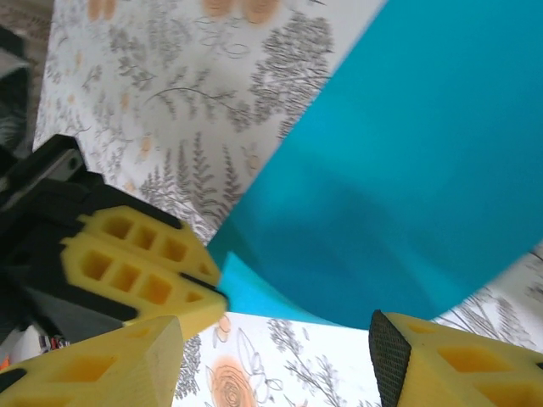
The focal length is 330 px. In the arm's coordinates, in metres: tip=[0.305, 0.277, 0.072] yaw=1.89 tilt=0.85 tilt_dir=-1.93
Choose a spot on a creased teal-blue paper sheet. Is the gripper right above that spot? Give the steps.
Creased teal-blue paper sheet: pixel (399, 198)
Going straight down, the gripper lands at: (371, 292)
Offset right in the image ≈ 0.013 m
Offset up in the image ≈ 0.038 m
Image right, in the arm's axes = (cos(yaw), sin(yaw)) = (cos(1.89), sin(1.89)) = (-0.314, 0.949)
Image up, in the arm's axes = (-sin(yaw), cos(yaw)) = (-0.949, -0.314)
Move = offset right × image right + offset up × image up = 0.013 × (-0.314, 0.949) + 0.038 × (-0.949, -0.314) = (-0.040, 0.000) m
New position = tip + move = (0.305, 0.277) + (-0.040, 0.000) = (0.265, 0.277) m
Length of the move = √((-0.040)² + 0.000²) = 0.040 m
Lined up (within 0.02 m)? 0.040 ≥ 0.02, so no
